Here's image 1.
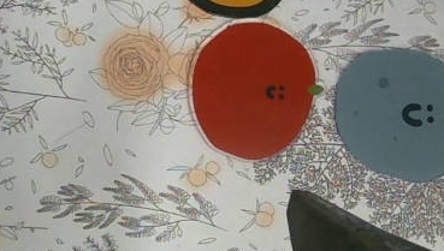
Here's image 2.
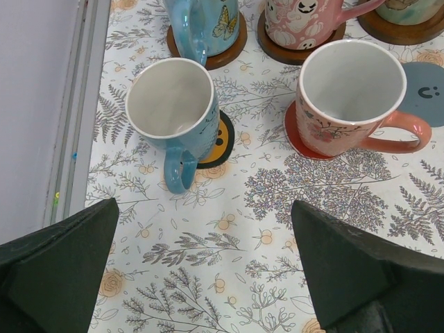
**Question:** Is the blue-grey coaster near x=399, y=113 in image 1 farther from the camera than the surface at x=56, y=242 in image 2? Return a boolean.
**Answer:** true

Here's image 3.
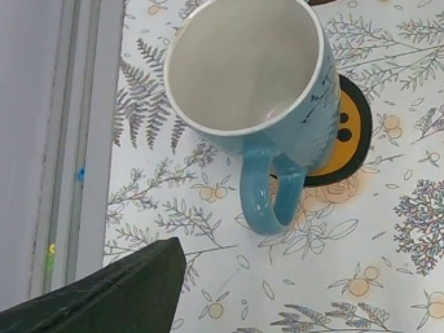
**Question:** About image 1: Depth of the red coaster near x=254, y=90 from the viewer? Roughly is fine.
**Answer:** 33cm

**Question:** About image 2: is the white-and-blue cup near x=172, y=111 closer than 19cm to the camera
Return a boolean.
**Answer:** false

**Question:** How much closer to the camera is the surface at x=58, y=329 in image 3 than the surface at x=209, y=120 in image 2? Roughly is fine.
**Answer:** 17cm

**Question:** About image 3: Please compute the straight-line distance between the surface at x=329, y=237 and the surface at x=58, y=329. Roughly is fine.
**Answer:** 26cm

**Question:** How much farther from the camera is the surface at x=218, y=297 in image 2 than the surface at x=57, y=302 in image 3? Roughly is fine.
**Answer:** 19cm

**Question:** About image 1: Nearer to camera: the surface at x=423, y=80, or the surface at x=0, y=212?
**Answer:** the surface at x=0, y=212

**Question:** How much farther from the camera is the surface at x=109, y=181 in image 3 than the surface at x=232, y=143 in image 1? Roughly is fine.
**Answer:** 9cm

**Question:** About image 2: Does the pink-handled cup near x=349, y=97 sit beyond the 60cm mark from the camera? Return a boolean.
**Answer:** false

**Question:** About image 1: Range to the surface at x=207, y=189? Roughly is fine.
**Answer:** 32cm

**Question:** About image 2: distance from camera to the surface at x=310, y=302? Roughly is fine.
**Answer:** 29cm

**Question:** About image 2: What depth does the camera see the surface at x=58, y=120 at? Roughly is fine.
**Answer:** 45cm

